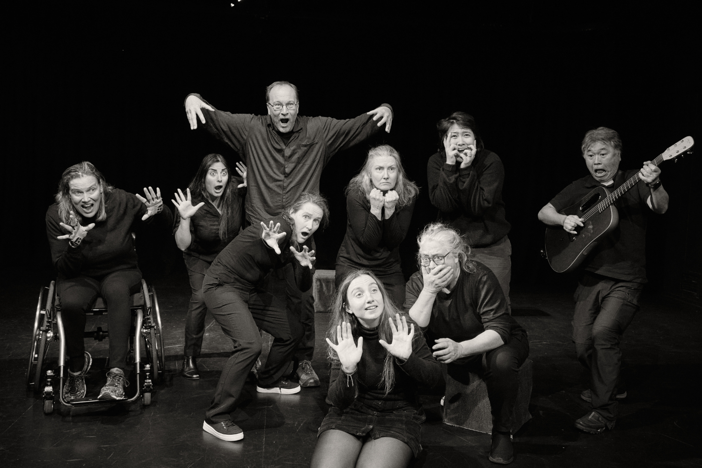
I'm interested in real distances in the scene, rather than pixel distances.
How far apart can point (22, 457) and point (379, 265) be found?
6.29ft

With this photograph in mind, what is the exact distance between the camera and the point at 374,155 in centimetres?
351

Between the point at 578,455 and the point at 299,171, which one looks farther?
the point at 299,171

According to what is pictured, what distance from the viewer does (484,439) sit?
304cm

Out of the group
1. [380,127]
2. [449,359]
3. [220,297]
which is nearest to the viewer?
[449,359]

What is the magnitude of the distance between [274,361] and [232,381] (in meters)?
0.51

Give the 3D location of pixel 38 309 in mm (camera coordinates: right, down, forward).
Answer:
(-1688, 408, 3414)

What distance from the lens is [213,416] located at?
9.98 ft

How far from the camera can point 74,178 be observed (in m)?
3.43

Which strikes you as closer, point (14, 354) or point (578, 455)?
point (578, 455)

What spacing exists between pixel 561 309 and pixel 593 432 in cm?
283

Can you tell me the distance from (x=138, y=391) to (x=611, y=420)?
2.39 metres

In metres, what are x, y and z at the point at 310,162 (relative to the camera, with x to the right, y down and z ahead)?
(-0.24, -0.42, 3.75)

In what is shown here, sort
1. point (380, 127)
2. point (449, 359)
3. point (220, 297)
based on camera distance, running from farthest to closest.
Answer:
point (380, 127) > point (220, 297) > point (449, 359)

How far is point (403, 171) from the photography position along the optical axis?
11.7 feet

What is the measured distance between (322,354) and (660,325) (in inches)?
113

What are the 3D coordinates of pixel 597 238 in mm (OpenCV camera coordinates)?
(1285, 26, 3293)

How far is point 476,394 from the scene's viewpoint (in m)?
3.12

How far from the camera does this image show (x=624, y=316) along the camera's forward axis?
3.18m

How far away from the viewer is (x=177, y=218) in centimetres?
389

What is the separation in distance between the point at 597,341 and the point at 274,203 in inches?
74.9

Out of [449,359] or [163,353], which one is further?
[163,353]

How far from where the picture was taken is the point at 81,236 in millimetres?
3289
